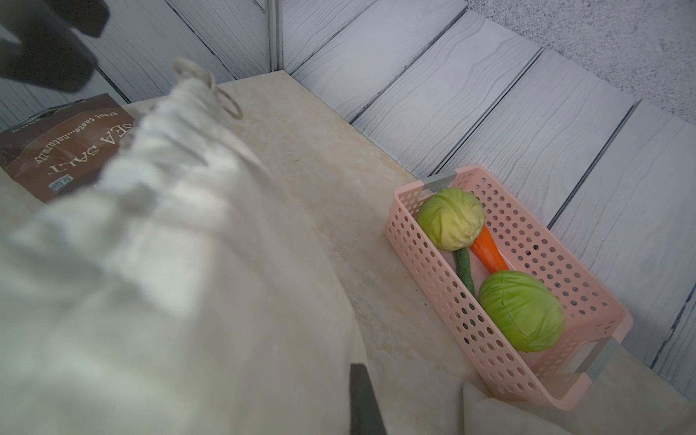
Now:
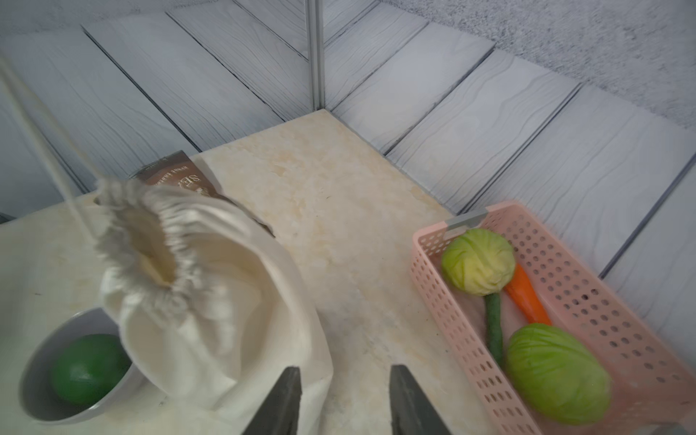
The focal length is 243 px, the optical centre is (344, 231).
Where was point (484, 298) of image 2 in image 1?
[454, 253]
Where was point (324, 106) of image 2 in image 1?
[283, 67]
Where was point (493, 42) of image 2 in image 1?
[465, 3]
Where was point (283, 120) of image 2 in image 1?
[235, 77]
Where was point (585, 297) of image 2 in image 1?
[536, 247]
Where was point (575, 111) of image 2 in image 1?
[533, 77]
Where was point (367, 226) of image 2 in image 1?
[339, 190]
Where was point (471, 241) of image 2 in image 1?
[446, 197]
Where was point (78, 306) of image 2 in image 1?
out of view
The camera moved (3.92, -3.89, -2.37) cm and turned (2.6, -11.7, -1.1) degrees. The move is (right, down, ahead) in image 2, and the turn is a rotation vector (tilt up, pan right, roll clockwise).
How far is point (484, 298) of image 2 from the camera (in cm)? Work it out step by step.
Match in image 1: (454, 253)
Lens distortion: small
Corrected for the turn = (454, 253) rotated by (-2.6, 11.7, 1.1) degrees = (521, 271)
Shift in x = 521 - 484 = 37 px
Pixels from centre = 521 - 344 = 177 px
Depth = (focal length * move right - pixels from centre * move ahead) / shift = (243 * 3.92 - 177 * (-2.37)) / 37 = (952.56 - (-419.49)) / 37 = 1372.05 / 37 = 37.1 cm
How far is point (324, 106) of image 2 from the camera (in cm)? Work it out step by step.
Match in image 1: (283, 67)
Lens distortion: small, but non-square pixels can throw off triangulation
Estimated depth ≈ 71.0 cm
